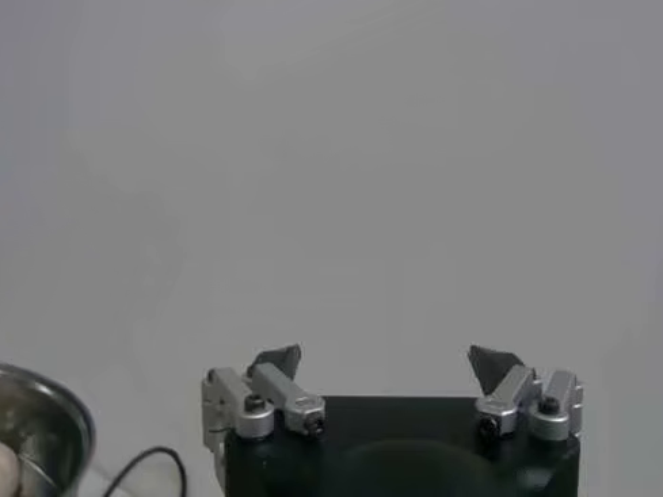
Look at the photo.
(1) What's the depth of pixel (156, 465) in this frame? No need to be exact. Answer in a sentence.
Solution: The z-distance from the camera to pixel (156, 465) is 591mm.
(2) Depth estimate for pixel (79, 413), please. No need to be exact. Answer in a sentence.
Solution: Pixel (79, 413) sits 370mm from the camera.
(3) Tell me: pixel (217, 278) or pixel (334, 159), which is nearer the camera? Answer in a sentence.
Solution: Between pixel (217, 278) and pixel (334, 159), the one more in the foreground is pixel (334, 159).
